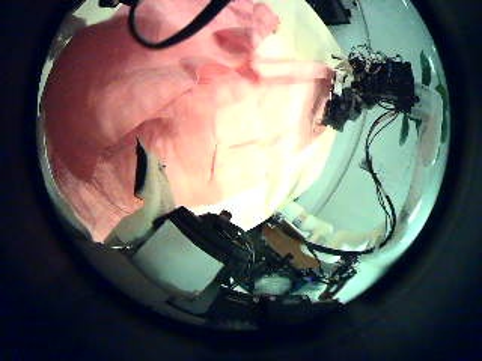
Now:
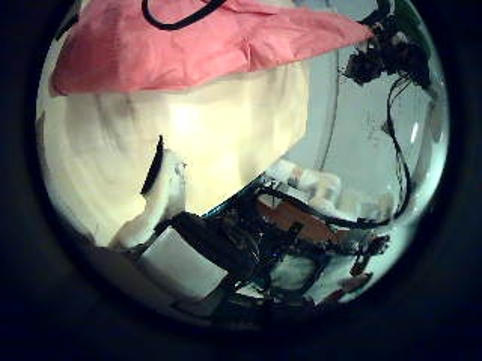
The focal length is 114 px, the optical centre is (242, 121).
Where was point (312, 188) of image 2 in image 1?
[310, 231]
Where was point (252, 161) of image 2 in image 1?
[271, 208]
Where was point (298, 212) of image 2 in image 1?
[294, 236]
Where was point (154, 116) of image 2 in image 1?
[219, 202]
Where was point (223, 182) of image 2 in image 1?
[248, 223]
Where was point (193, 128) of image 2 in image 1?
[242, 202]
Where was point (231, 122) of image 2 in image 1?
[266, 192]
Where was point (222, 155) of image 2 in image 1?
[253, 210]
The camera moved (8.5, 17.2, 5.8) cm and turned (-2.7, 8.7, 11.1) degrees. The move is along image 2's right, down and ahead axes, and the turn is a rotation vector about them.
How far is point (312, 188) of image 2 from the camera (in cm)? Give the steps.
Match in image 1: (310, 231)
Lens distortion: too large to triangulate
Depth by eye ~ 33.0 cm
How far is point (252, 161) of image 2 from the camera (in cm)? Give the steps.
Match in image 1: (271, 208)
Lens distortion: too large to triangulate
Depth by eye ~ 33.4 cm
